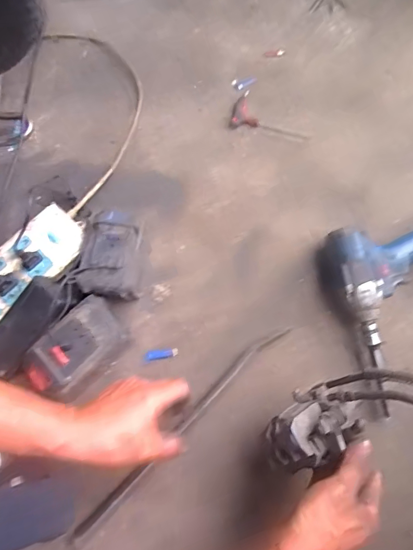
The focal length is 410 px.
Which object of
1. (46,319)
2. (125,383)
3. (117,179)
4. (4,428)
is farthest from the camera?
(117,179)

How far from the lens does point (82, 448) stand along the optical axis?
16.87 inches

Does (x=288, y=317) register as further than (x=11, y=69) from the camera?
No

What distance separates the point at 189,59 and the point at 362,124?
0.329m

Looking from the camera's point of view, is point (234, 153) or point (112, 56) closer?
point (234, 153)

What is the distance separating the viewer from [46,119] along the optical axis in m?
0.697

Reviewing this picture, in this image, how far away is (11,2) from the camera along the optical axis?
52.3cm

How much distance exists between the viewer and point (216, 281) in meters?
0.591

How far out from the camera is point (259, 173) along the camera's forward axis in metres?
0.629

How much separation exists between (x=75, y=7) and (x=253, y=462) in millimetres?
845

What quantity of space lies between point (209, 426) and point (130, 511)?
12.4 cm

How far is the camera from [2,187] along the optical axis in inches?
25.95

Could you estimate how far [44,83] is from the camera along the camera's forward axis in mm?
713

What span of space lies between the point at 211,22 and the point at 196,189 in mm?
352

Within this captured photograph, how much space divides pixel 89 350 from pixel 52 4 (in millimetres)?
683

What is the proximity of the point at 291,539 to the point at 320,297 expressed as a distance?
278 millimetres

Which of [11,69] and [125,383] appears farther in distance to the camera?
[11,69]

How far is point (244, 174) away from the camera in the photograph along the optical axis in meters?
0.630

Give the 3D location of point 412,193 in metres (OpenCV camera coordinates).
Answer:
(0.317, -0.125, 0.586)

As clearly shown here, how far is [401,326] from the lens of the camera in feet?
1.786

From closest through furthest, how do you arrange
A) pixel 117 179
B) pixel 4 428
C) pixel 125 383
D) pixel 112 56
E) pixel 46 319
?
pixel 4 428 → pixel 125 383 → pixel 46 319 → pixel 117 179 → pixel 112 56

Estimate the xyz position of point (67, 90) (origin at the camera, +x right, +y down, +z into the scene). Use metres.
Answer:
(-0.244, -0.331, 0.713)

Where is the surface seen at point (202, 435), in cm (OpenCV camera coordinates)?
(0.0, 19.4, 54.9)
